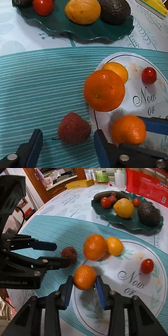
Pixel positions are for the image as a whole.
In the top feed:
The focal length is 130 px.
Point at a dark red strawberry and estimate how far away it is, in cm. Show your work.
Location: (74, 128)
Opposite edges: (61, 121), (87, 139)
Apparent span = √((87 − 61)² + (139 − 121)²) = 32 px
Real span ≈ 3.1 cm
Distance = focal length × real span ÷ apparent span = 130 × 3.1 ÷ 32 = 12.6 cm
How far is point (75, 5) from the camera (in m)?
0.152
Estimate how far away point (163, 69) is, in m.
0.215
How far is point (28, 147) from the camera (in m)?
0.085
